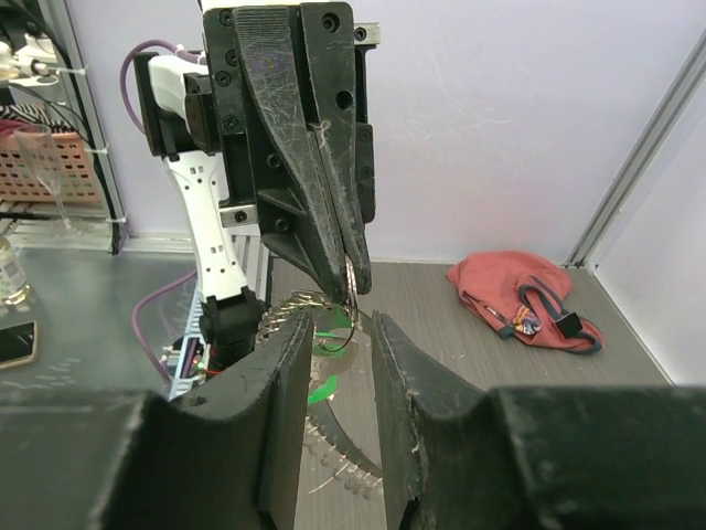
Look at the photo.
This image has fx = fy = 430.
Would point 279,504 be farther from the viewpoint than point 167,212? Return a boolean.
False

What is the depth value of point 608,180 in centimetres?
89.0 centimetres

How far away from the viewer does point 360,242 sit in centimetres?
15.9 centimetres

How far is point 541,372 away from point 21,276 in centimetres?
88.7 centimetres

I'm checking: point 614,315 further than 70 centimetres from the camera? Return a boolean.
True

